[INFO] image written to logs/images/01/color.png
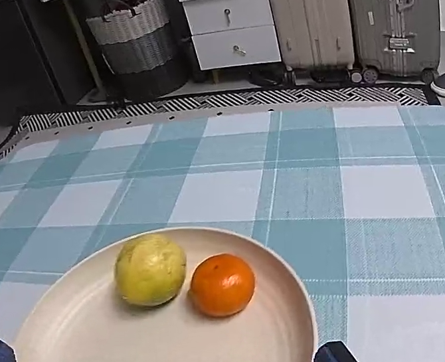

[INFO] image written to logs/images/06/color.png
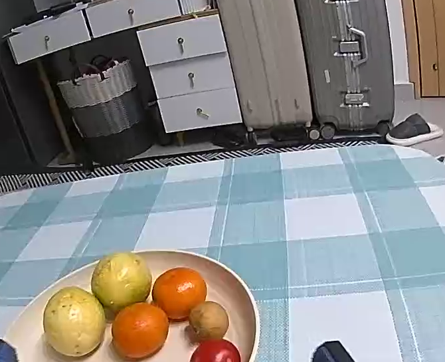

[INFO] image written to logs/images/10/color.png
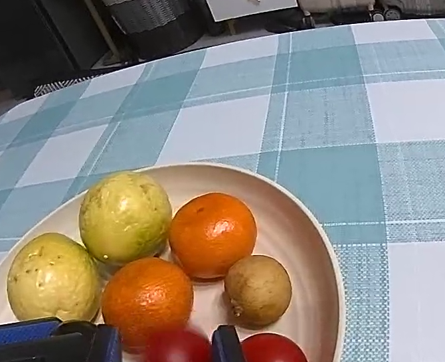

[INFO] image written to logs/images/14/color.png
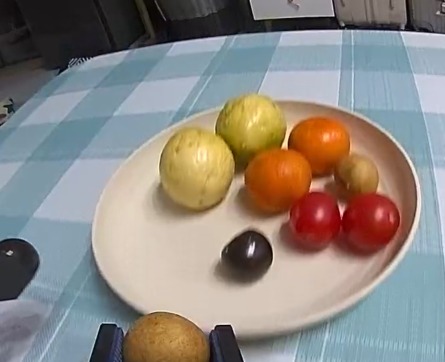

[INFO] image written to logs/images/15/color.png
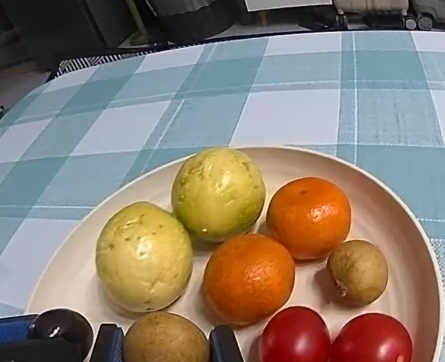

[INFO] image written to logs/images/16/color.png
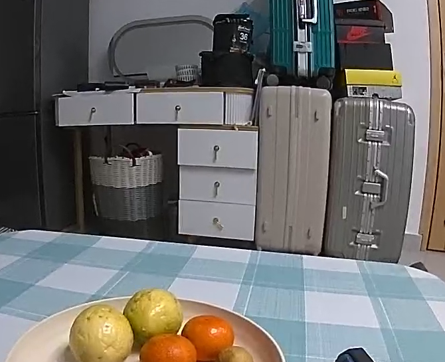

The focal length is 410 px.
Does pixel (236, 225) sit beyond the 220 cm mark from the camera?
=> nope
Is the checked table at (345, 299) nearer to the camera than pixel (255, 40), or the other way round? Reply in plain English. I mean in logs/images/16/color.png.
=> Depth-wise, of pixel (255, 40) and the checked table at (345, 299), the nearer is the checked table at (345, 299).
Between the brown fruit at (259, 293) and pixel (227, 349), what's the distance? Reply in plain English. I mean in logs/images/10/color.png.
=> A straight line from the brown fruit at (259, 293) to pixel (227, 349) would be 5.7 cm long.
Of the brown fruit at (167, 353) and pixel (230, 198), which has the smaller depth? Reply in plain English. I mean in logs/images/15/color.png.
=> Looking at the brown fruit at (167, 353) and pixel (230, 198), what sits nearer the lens is the brown fruit at (167, 353).
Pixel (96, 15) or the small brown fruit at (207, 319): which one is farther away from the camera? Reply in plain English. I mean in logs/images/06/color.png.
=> Of pixel (96, 15) and the small brown fruit at (207, 319), the camera is farther from pixel (96, 15).
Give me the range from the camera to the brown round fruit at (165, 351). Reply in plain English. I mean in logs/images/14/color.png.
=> The range from the camera to the brown round fruit at (165, 351) is 10.3 cm.
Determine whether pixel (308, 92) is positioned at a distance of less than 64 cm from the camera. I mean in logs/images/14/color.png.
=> yep
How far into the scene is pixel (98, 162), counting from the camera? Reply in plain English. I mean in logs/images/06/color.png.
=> Pixel (98, 162) sits 183.3 cm from the camera.
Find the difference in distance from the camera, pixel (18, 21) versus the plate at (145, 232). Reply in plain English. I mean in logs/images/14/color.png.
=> Pixel (18, 21) is more remote from the camera than the plate at (145, 232) by 180.2 cm.
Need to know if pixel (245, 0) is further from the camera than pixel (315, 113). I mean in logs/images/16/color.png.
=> yep
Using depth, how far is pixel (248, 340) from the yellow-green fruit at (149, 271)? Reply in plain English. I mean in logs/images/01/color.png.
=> The vector from pixel (248, 340) to the yellow-green fruit at (149, 271) has a length of 7.4 cm.
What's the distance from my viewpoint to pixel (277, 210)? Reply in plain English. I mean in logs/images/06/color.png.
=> The camera is separated from pixel (277, 210) by 41.2 cm.
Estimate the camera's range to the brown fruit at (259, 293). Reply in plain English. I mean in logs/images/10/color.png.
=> The z-distance from the camera to the brown fruit at (259, 293) is 15.2 cm.
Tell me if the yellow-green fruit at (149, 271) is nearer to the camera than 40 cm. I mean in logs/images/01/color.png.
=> yep
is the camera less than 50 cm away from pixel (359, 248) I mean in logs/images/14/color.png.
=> yep
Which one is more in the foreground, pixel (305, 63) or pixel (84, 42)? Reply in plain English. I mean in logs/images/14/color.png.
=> From the camera's viewpoint, the closer of pixel (305, 63) and pixel (84, 42) is pixel (305, 63).
